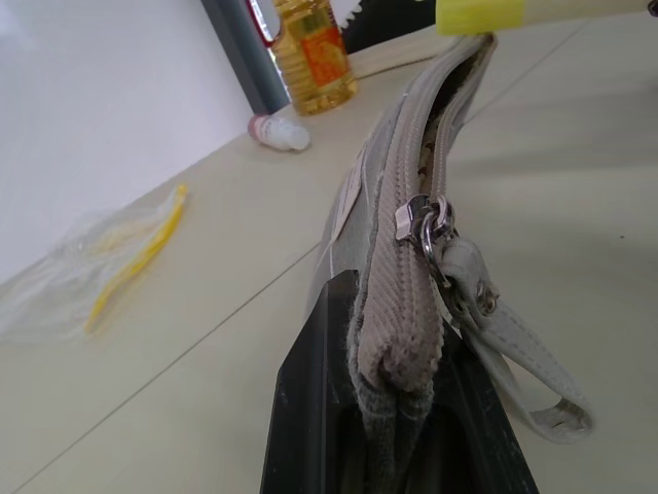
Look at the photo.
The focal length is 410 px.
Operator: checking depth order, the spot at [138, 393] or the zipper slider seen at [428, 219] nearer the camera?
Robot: zipper slider seen at [428, 219]
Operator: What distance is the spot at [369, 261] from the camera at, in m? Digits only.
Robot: 0.071
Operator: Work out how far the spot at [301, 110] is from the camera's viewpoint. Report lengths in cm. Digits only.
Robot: 58.2
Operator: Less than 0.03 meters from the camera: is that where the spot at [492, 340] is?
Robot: No.
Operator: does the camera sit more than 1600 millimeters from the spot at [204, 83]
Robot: No.
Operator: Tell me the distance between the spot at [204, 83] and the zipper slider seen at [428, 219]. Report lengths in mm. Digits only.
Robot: 895
